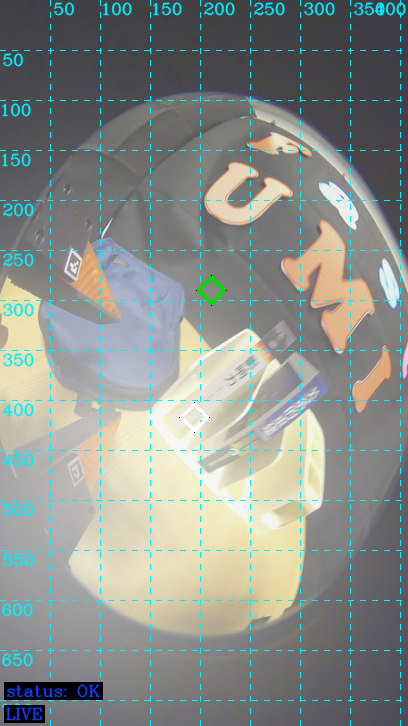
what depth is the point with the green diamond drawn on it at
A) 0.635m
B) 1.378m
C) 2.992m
A
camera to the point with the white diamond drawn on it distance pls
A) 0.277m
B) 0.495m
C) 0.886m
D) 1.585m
A
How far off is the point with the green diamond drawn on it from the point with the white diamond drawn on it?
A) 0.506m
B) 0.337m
A
